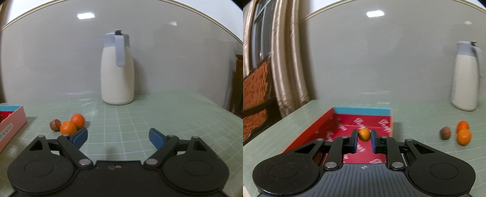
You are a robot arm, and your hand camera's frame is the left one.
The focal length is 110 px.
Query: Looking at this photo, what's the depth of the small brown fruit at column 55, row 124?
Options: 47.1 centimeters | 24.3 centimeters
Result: 24.3 centimeters
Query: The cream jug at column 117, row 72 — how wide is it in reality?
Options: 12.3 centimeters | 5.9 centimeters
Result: 12.3 centimeters
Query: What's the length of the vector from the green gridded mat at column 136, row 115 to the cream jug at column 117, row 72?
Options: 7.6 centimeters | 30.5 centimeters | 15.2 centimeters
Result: 15.2 centimeters
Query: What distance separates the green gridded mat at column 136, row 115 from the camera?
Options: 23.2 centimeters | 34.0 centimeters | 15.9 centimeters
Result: 34.0 centimeters
